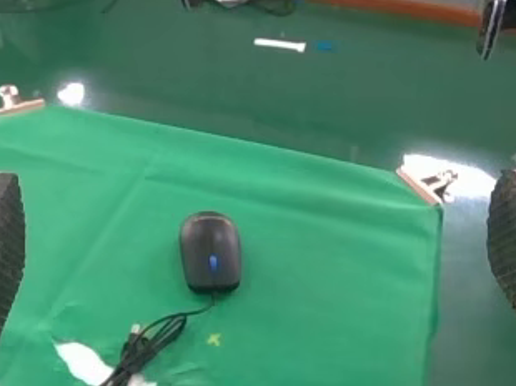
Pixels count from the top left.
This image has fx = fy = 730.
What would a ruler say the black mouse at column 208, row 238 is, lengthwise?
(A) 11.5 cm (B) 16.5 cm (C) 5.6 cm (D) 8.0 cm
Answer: (D) 8.0 cm
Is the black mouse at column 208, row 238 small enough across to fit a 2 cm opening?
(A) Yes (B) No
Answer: (B) No
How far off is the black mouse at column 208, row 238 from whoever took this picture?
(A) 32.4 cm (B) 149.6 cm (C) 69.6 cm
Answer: (C) 69.6 cm
